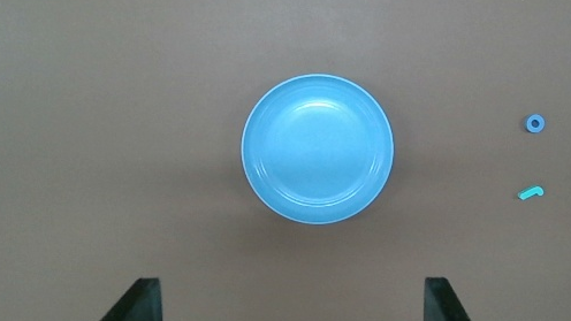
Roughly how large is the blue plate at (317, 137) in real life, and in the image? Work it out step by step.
True size ≈ 19.6 cm
Opposite edges: (242, 149), (393, 149)
Apparent size = 393 - 242 = 151 px
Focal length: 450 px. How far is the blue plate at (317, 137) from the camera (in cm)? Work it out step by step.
Distance from the camera = focal length × true size / apparent size = 450 × 19.6 / 151 = 58.4 cm
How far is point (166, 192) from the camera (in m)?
0.606
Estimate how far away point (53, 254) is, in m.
0.610
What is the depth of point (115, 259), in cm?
61.3
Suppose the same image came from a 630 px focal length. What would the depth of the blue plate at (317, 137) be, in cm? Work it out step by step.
Distance from the camera = focal length × true size / apparent size = 630 × 19.6 / 151 = 81.8 cm
